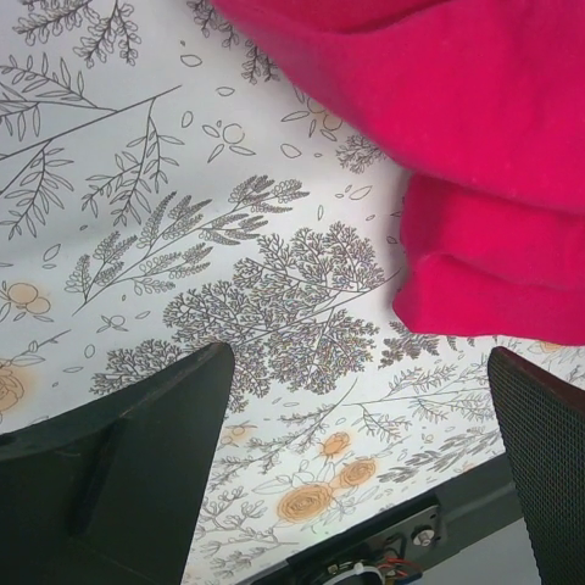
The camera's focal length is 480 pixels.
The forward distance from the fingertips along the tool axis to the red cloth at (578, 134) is 8 cm.
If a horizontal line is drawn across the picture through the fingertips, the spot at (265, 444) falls below it.
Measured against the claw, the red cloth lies right.
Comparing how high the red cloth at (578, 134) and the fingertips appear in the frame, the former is higher.
